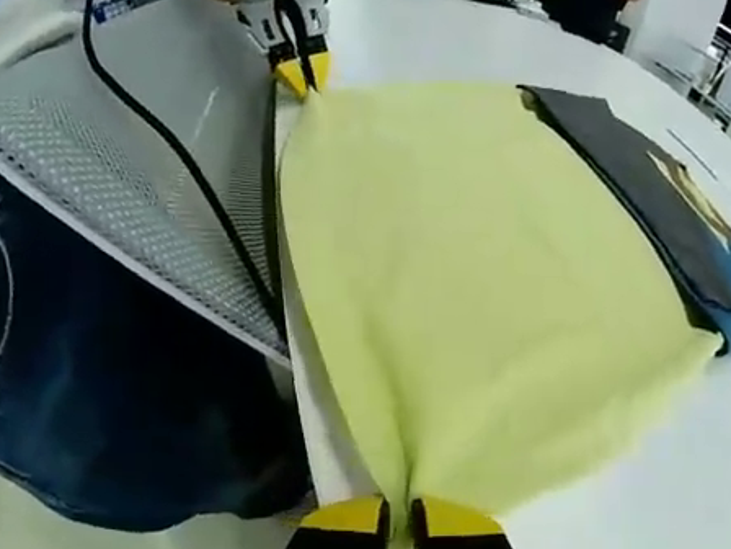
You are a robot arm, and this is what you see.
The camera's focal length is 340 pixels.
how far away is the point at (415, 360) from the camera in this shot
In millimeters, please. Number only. 137
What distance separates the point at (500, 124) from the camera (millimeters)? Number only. 264
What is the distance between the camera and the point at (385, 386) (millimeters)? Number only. 133
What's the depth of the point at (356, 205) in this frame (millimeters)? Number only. 197
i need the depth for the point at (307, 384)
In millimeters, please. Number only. 134
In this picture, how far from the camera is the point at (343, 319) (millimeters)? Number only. 151
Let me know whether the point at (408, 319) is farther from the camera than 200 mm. no
